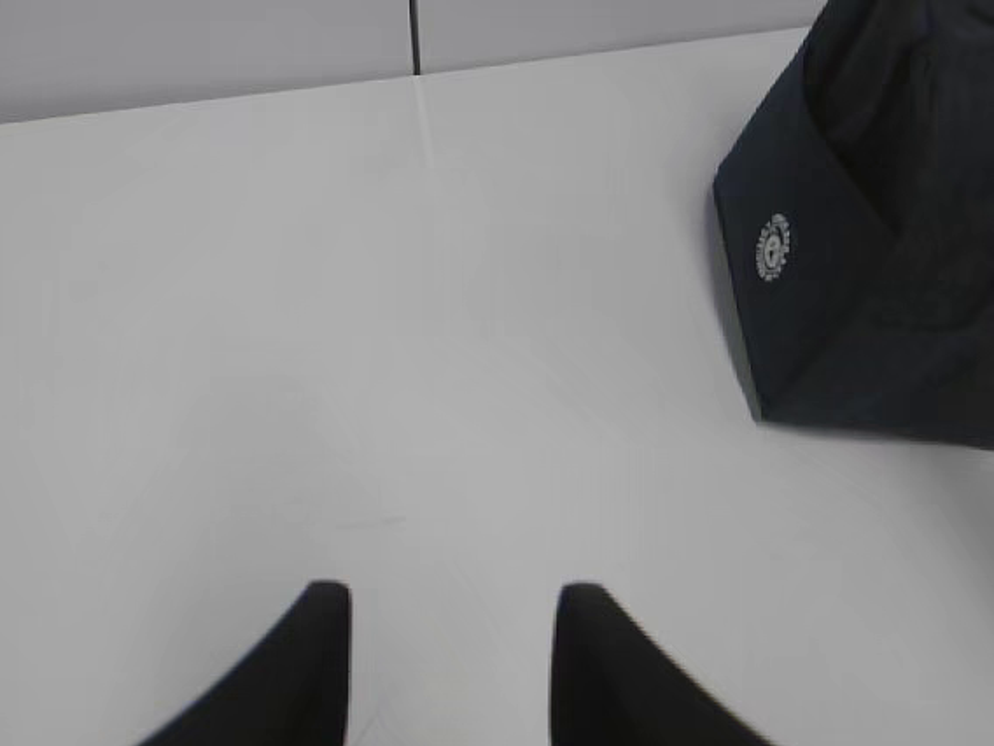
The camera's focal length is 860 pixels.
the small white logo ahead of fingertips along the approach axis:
327 mm
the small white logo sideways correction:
right by 164 mm
